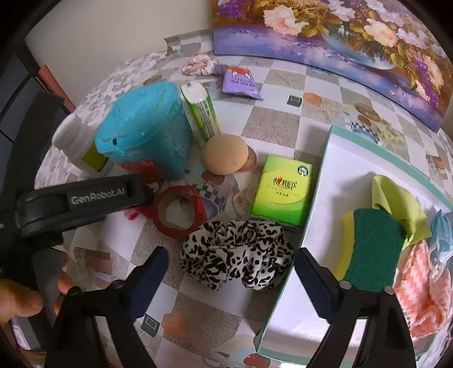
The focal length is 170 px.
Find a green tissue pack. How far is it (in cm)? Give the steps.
Pixel: (283, 189)
Opposite edges: (258, 183), (308, 196)
Apparent size = √((308 − 258)² + (196 − 183)²) = 52 px
Real size ≈ 4.5 cm
Depth = focal length × real size ÷ apparent size = 170 × 4.5 ÷ 52 = 14.7 cm
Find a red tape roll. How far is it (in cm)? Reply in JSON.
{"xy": [178, 212], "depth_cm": 17.7}
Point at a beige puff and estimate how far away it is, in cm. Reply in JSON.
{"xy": [227, 155], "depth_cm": 17.9}
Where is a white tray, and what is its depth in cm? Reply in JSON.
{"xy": [340, 175], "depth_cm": 16.2}
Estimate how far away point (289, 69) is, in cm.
24.5
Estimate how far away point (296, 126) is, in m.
0.20
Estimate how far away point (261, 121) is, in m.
0.20
